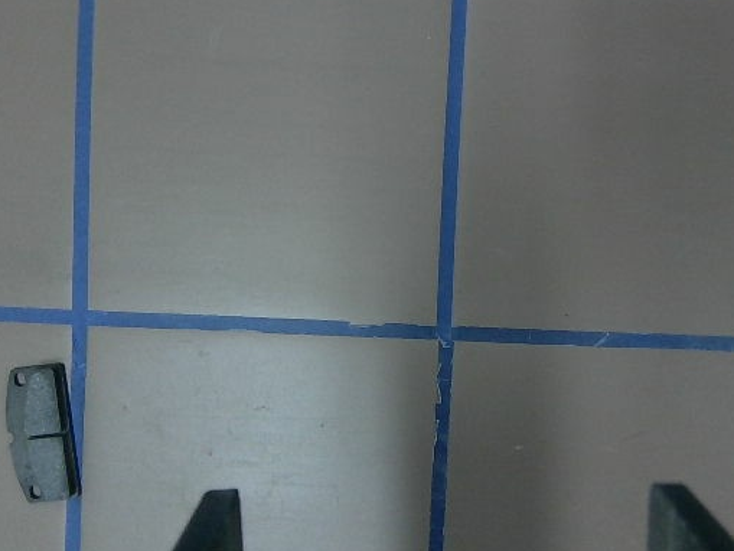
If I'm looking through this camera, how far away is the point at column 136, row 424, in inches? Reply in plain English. From the viewpoint of this photo, the point at column 136, row 424 is 17.7 in away.
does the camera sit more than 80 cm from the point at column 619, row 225 Nope.
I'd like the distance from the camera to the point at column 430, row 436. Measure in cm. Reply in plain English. From the lens, the point at column 430, row 436 is about 44.5 cm away.
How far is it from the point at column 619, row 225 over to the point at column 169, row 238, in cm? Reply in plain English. A straight line from the point at column 619, row 225 to the point at column 169, row 238 would be 29.5 cm long.
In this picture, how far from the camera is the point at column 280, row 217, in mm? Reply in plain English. Measured from the camera, the point at column 280, row 217 is 440 mm away.
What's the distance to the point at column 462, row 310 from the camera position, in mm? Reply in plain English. The camera sees the point at column 462, row 310 at a depth of 440 mm.
